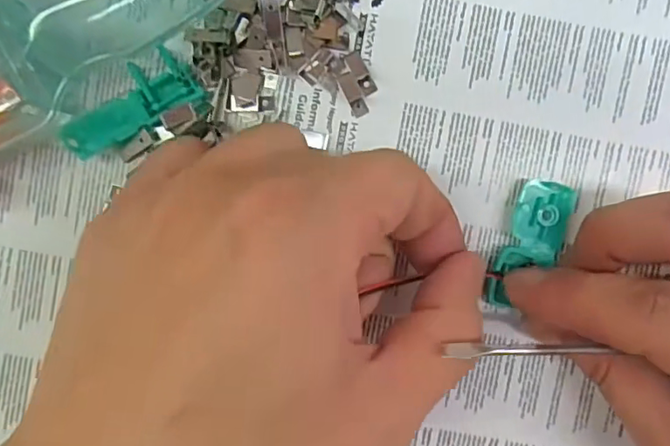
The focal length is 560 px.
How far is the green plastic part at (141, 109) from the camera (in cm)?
17.4
